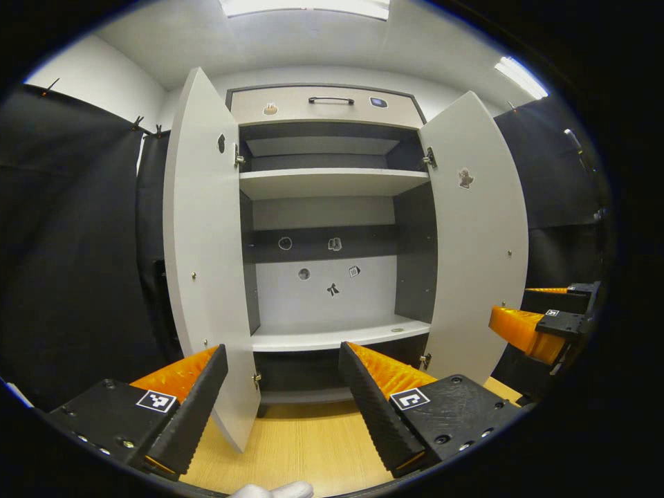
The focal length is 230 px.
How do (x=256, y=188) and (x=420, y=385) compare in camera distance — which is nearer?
(x=420, y=385)

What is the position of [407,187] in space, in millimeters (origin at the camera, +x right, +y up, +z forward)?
(212, 186, 557)

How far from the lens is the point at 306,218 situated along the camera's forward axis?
661mm

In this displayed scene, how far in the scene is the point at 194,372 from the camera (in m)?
0.090

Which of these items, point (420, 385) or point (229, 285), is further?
point (229, 285)

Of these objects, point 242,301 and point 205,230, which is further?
point 242,301

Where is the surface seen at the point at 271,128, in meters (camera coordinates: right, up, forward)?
(-0.123, 0.317, 0.424)

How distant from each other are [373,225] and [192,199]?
0.571 m

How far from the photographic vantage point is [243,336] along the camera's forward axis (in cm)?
38.9

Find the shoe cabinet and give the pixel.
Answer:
(330, 111)

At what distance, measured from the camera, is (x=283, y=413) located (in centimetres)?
47.9

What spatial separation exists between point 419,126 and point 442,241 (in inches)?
12.70

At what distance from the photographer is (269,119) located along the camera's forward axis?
0.386m

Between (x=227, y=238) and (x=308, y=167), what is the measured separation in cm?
42.1

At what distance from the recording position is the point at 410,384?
0.290ft

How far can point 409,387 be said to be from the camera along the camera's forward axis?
0.085m

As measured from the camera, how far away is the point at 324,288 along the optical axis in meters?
0.688

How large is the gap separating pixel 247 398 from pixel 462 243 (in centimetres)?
56.1
